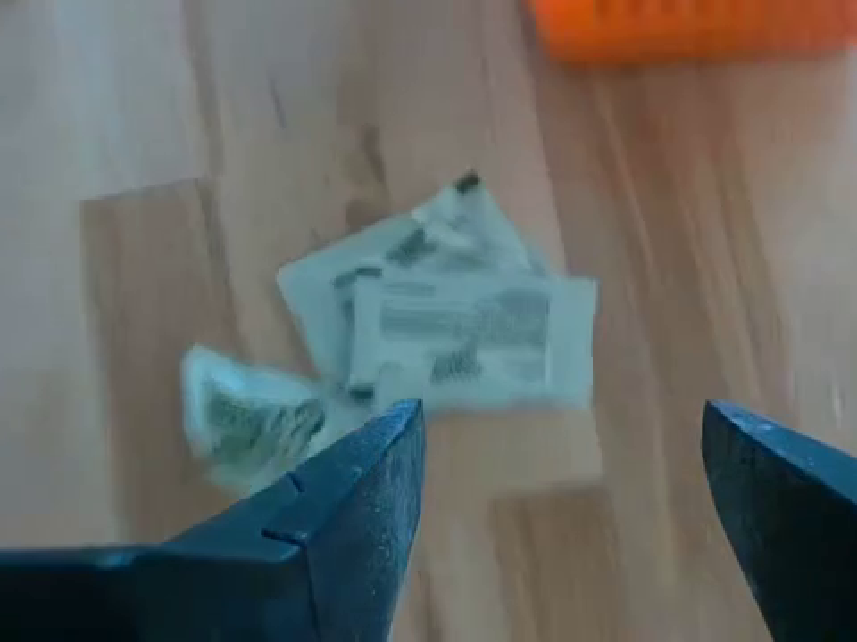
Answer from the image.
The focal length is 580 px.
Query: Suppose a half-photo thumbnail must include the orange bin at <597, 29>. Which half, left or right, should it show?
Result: right
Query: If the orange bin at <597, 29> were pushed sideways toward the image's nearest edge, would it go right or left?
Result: right
